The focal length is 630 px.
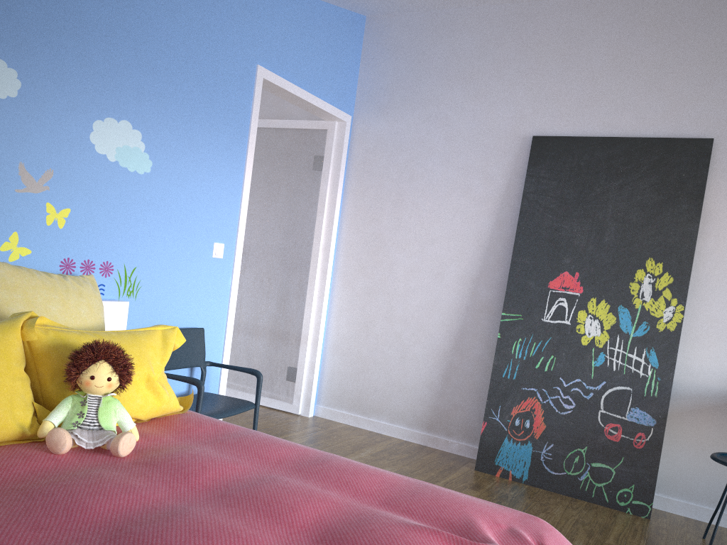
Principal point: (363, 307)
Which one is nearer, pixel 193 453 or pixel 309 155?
pixel 193 453

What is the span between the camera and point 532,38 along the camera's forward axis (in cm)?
380

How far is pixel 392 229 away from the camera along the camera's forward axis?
4240mm

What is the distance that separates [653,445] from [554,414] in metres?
0.52

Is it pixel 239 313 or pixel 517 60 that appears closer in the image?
pixel 517 60

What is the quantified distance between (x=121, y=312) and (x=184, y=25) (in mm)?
1392

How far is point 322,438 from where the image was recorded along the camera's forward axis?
3965mm

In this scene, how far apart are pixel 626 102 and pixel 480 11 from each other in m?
1.11

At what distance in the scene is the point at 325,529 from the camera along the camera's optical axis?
4.97ft

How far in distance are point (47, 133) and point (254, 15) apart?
1.44m

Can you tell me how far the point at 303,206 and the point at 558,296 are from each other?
1878mm

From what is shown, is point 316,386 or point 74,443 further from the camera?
point 316,386

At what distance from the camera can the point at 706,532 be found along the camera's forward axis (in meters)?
3.07

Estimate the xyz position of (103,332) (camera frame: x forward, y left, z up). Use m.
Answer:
(2.15, 0.89, -0.09)

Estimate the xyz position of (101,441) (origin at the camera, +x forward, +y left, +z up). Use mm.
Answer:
(1825, 762, -391)

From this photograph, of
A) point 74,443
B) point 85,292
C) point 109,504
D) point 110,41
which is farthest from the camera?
point 110,41

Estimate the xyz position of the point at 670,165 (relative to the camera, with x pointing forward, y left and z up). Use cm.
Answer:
(339, -166, 76)

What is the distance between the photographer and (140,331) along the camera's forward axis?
2290 mm

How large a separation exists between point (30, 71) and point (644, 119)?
120 inches

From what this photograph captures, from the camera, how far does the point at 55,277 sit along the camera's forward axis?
2319mm

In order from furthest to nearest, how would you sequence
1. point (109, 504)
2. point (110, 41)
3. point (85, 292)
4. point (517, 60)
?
point (517, 60), point (110, 41), point (85, 292), point (109, 504)

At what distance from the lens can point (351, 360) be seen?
14.4 feet

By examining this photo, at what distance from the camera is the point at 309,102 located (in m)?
3.92
